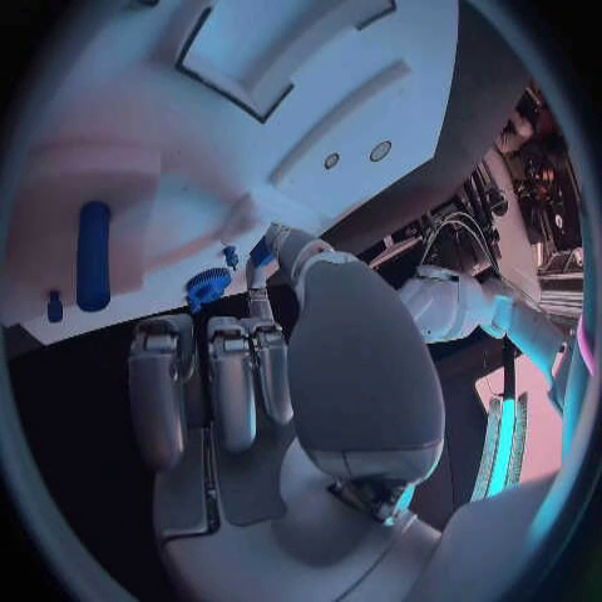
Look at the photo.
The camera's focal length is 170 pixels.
distance between pixel (373, 162) and pixel (164, 205) (inches)	6.6
pixel (389, 178) depth value (inches)	6.7
pixel (238, 302) range from camera (inches)	14.3
distance from camera to pixel (393, 126) (inches)	3.5
pixel (198, 195) depth (from camera) (inches)	3.6
camera-to-pixel (277, 198) distance (inches)	5.2
greater camera distance (pixel (373, 162), pixel (164, 205))	pixel (373, 162)
straight-line distance pixel (389, 178) to pixel (277, 198) (inches)	5.7
